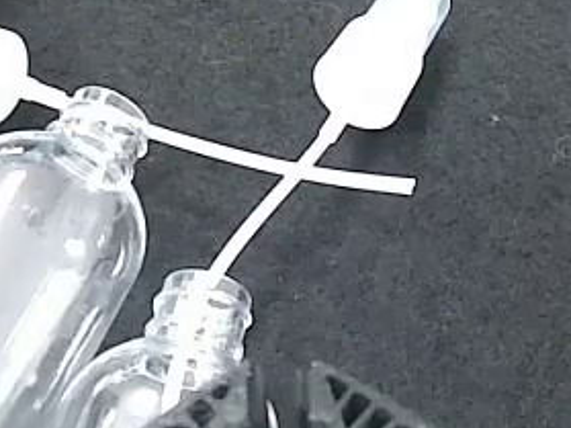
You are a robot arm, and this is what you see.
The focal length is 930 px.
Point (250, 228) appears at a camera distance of 21.7 cm.
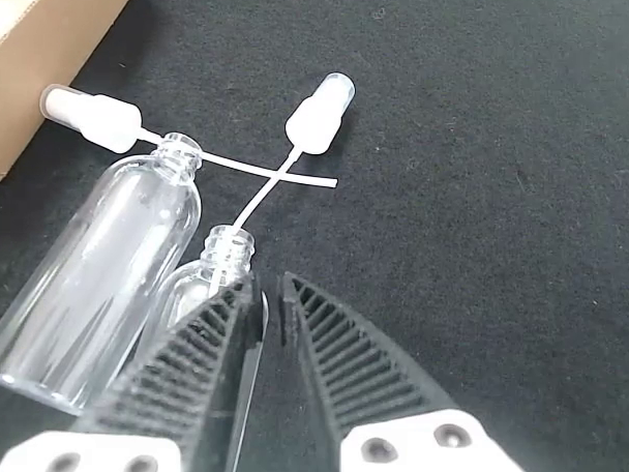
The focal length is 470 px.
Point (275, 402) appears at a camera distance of 17.7 cm.
